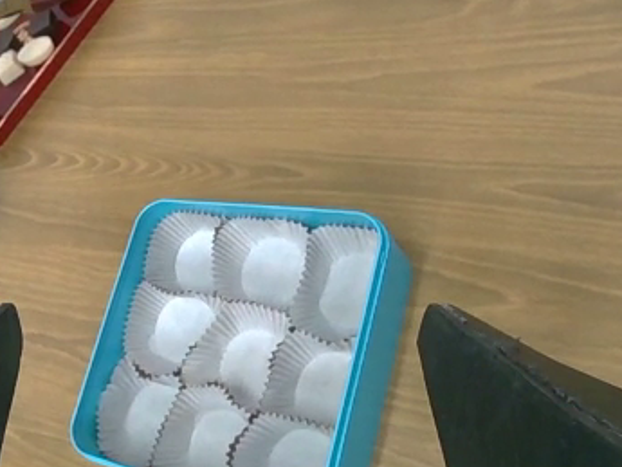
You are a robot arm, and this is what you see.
- Taking 40in as the threshold, is the point at (375, 76) beyond it from the camera? Write 1 for yes and 0 for no.
= 0
- Estimate the distance between the camera and the point at (242, 386). Measure in inches. A rough figure will do.
= 18
- For the point at (13, 256) and the point at (224, 253), whose distance to the camera is larger?
= point at (13, 256)
- Need the closer of the point at (357, 372) and the point at (516, 76) to the camera.
= point at (357, 372)
- how far between the point at (242, 386) and the point at (375, 76)
Measure in inches. A rough figure will do.
= 10
- What's the as-the-crow-flies distance from the point at (357, 372) to the point at (424, 107) (inches)? A rough figure will do.
= 8
